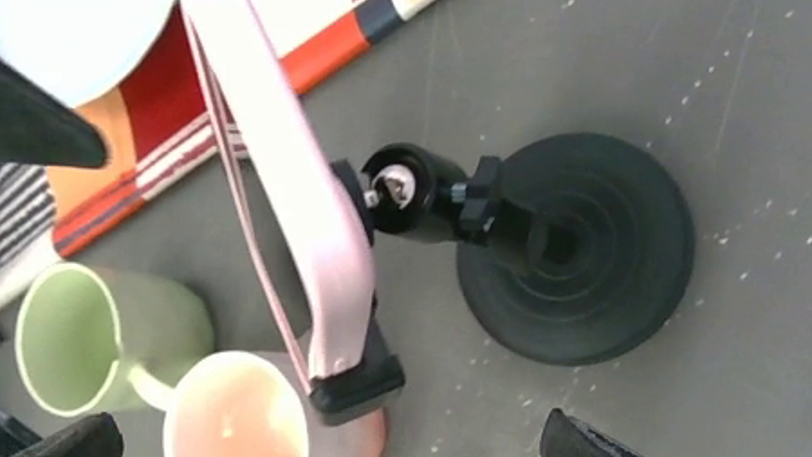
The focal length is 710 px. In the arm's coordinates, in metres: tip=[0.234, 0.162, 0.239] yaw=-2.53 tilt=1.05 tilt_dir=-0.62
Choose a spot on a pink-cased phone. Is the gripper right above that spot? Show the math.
Pink-cased phone: at (248, 89)
Going straight down, the gripper lands at: (567, 408)
Gap right in the picture ≈ -0.001 m
Gap up in the picture ≈ 0.062 m
Picture right, in the arm's axes = (cos(yaw), sin(yaw)) = (cos(-2.53), sin(-2.53)) = (-0.819, -0.574)
Picture up, in the arm's axes = (-sin(yaw), cos(yaw)) = (0.574, -0.819)
Move = gap right × picture right + gap up × picture up = -0.001 × (-0.819, -0.574) + 0.062 × (0.574, -0.819) = (0.036, -0.050) m
Target = tip + move = (0.234, 0.162) + (0.036, -0.050) = (0.270, 0.112) m
Length of the move = √(0.036² + (-0.050)²) = 0.062 m
Lined up (within 0.02 m)? 0.062 ≥ 0.02, so no
